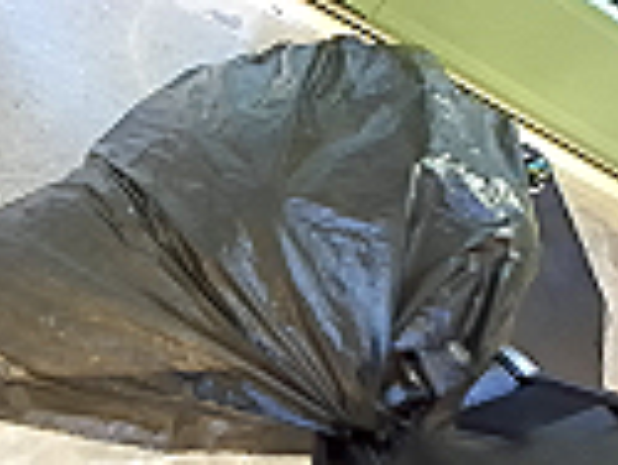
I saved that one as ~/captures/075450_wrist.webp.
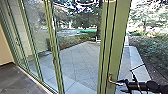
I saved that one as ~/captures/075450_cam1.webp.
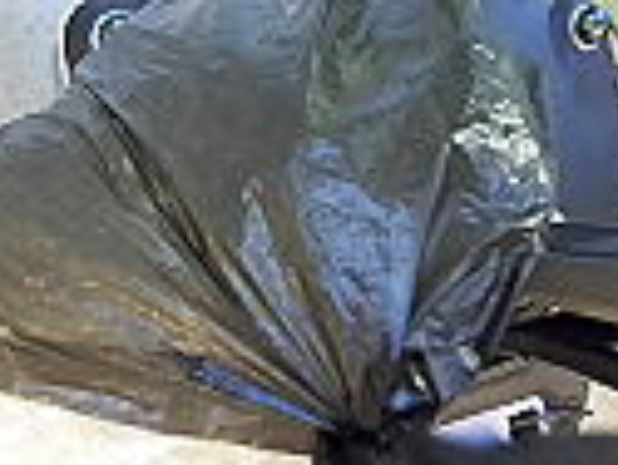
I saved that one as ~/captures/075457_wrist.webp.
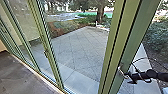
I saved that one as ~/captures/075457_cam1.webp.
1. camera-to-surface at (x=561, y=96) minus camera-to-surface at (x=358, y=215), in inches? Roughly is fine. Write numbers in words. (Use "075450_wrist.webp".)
thirty-eight inches
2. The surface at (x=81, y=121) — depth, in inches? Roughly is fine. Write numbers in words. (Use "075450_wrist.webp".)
twenty-six inches
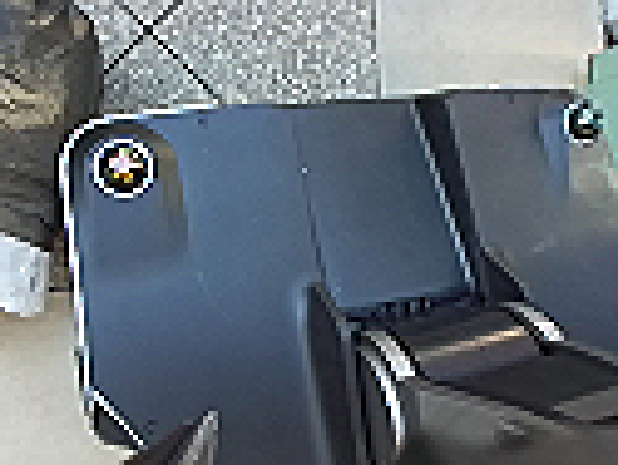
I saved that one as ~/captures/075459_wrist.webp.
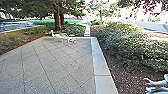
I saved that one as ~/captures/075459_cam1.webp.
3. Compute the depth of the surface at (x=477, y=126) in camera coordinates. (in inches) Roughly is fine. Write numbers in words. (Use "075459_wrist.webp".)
twenty-two inches
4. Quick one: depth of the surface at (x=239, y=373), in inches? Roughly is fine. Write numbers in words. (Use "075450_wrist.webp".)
five inches
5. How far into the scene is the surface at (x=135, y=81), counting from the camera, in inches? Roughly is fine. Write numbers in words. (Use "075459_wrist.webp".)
twenty-seven inches
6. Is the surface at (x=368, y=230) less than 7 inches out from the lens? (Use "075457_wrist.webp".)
yes
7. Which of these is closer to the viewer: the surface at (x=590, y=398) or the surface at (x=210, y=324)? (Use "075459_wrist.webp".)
the surface at (x=590, y=398)
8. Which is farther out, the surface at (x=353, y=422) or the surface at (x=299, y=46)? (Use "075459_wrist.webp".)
the surface at (x=299, y=46)
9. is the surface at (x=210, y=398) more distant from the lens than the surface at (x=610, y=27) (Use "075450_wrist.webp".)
no
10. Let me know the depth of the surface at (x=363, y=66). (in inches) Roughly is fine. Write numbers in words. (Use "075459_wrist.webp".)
thirty-two inches
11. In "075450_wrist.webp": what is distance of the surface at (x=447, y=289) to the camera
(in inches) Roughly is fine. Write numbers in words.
five inches
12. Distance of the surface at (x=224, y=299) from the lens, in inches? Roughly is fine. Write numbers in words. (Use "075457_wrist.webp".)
five inches
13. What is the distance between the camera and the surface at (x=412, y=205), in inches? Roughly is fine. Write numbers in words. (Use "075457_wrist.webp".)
five inches
